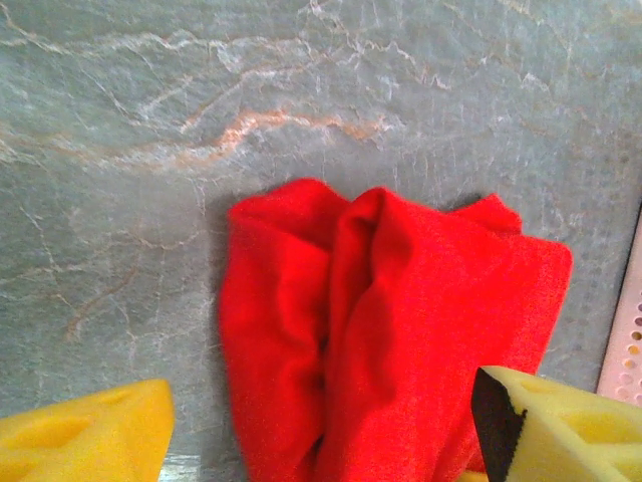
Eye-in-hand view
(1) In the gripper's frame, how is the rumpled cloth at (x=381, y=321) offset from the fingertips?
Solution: You'd move 2.3 centimetres right, 2.0 centimetres down and 5.3 centimetres forward.
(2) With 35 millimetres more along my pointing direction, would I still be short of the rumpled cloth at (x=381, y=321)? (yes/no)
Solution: yes
